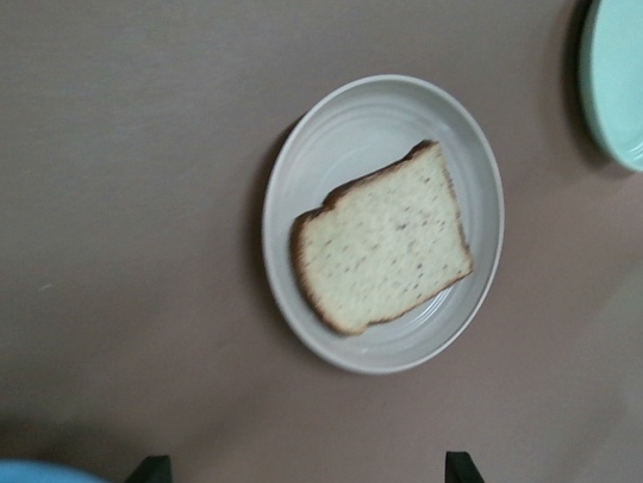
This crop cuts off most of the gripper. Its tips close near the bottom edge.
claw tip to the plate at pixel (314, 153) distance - 20 centimeters
